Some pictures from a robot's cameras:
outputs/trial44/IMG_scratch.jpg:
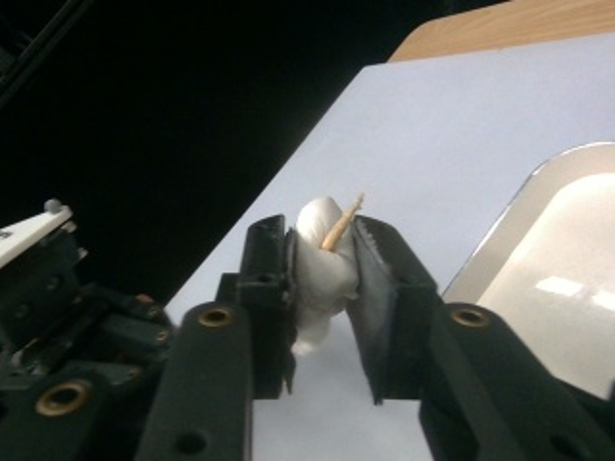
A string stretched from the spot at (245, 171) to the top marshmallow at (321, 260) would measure 101.8 cm.
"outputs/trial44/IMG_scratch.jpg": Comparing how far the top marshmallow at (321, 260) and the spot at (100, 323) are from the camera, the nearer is the top marshmallow at (321, 260).
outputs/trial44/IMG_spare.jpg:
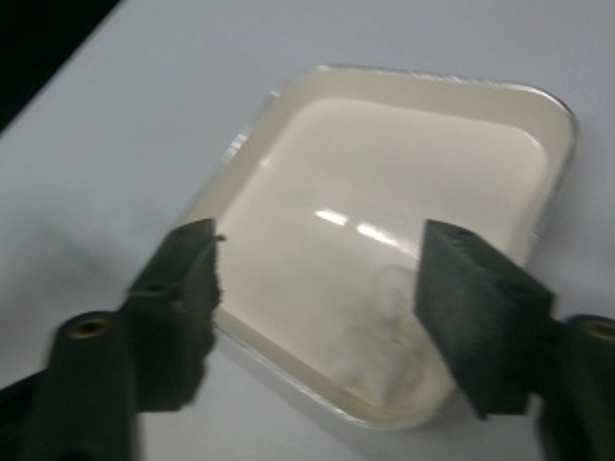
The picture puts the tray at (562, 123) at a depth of 16.7 cm.
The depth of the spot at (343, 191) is 20.8 cm.
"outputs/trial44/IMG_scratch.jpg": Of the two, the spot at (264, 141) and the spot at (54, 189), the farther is the spot at (264, 141).
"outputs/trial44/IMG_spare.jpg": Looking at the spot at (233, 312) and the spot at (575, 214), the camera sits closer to the spot at (575, 214).
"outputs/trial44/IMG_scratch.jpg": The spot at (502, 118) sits 32.1 cm from the camera.
